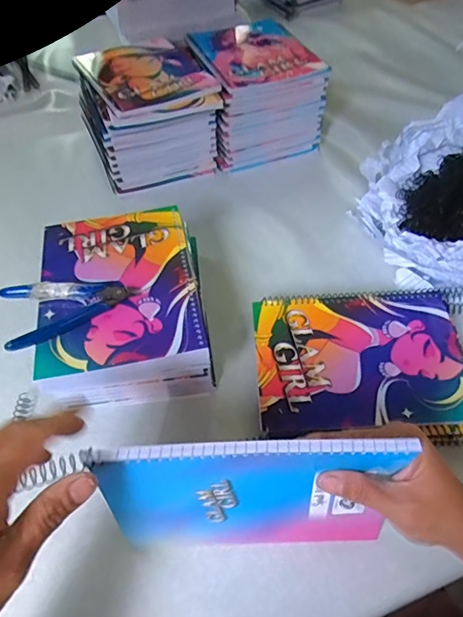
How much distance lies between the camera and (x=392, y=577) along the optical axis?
0.34 meters

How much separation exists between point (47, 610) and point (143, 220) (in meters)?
0.36

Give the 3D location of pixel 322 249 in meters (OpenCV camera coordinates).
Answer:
(0.114, -0.074, 0.575)

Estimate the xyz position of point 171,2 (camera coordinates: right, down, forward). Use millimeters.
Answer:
(-94, -483, 726)

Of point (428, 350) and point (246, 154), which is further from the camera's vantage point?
point (246, 154)

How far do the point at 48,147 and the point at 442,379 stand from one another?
668 mm

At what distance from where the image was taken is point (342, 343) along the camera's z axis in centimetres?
45.0

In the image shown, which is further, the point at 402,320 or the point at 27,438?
the point at 402,320

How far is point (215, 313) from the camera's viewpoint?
520 mm

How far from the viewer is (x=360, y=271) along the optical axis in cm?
53.7

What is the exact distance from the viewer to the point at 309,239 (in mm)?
592

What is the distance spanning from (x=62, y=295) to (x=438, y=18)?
1033mm

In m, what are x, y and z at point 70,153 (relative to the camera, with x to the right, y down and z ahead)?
(-0.254, -0.244, 0.724)

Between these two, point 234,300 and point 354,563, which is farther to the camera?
point 234,300

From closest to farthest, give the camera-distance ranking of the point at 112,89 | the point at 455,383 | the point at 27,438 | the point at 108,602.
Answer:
the point at 27,438, the point at 108,602, the point at 455,383, the point at 112,89

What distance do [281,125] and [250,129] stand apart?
4.9 centimetres

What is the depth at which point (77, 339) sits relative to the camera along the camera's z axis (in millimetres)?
402

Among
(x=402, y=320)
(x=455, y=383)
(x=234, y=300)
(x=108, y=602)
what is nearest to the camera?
(x=108, y=602)

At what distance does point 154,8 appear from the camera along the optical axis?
0.72 meters

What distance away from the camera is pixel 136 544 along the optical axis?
362mm

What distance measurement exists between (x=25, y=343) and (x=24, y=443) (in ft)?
0.58

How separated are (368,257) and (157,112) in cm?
32.9

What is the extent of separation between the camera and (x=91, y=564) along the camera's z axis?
36.2cm
